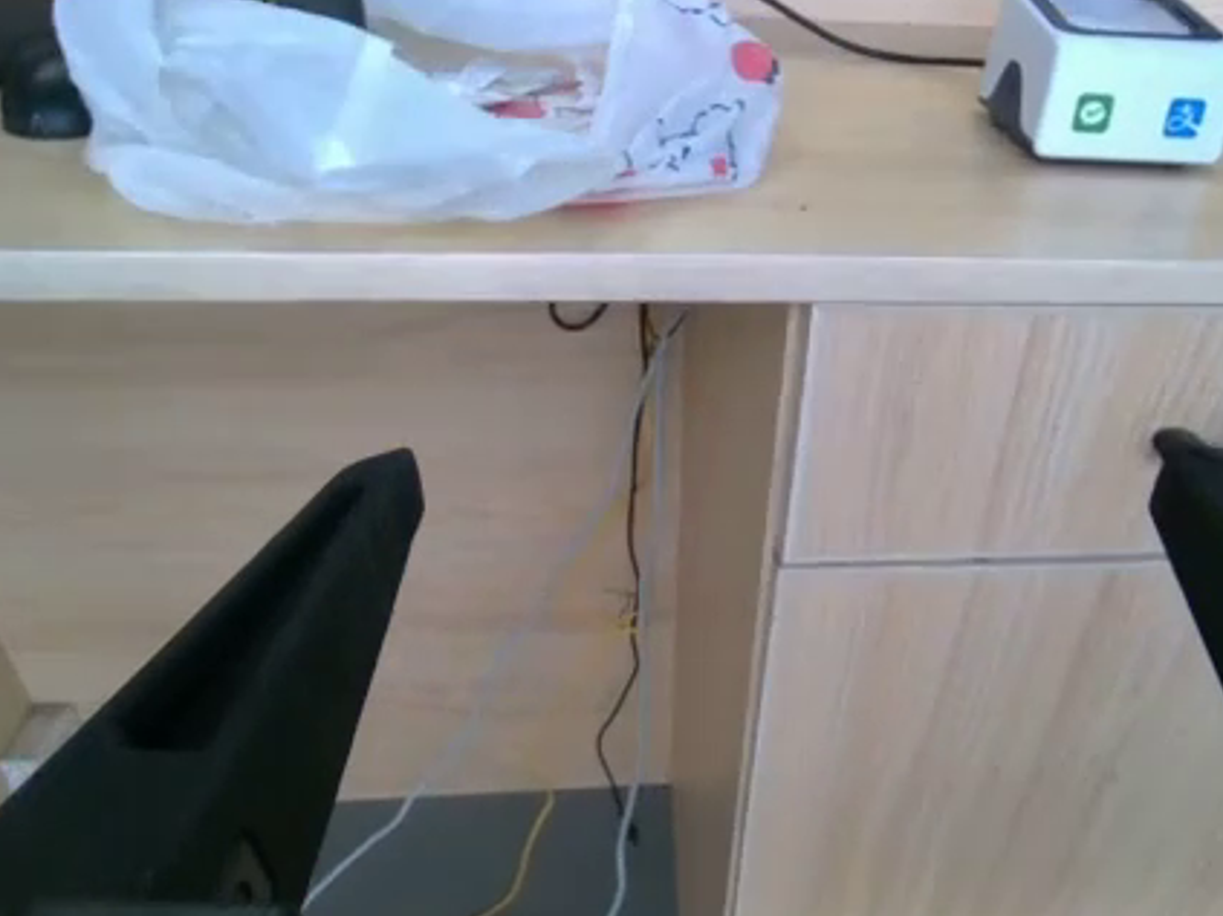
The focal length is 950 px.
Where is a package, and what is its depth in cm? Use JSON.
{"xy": [368, 108], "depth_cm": 28.1}
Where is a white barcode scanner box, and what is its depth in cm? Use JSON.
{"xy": [1114, 70], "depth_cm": 44.0}
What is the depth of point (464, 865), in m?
1.137
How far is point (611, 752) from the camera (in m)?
1.181
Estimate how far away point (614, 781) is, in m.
1.218
